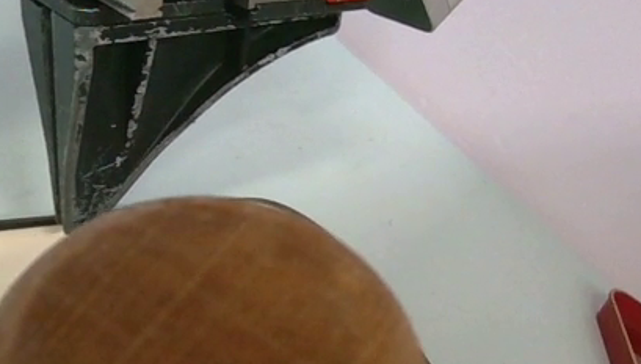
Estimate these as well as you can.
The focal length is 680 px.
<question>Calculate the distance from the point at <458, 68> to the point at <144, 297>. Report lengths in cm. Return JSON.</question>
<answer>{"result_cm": 59.1}</answer>
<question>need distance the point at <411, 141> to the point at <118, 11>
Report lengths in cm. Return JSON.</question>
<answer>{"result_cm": 41.5}</answer>
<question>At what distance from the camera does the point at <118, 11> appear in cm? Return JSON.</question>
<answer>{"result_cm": 18.9}</answer>
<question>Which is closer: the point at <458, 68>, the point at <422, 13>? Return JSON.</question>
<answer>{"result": "point at <422, 13>"}</answer>
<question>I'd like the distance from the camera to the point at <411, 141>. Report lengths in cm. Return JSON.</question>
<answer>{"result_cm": 58.4}</answer>
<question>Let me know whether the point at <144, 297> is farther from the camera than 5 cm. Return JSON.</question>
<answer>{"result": true}</answer>
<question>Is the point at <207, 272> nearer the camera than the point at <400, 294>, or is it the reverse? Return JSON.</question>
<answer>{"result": "point at <207, 272>"}</answer>
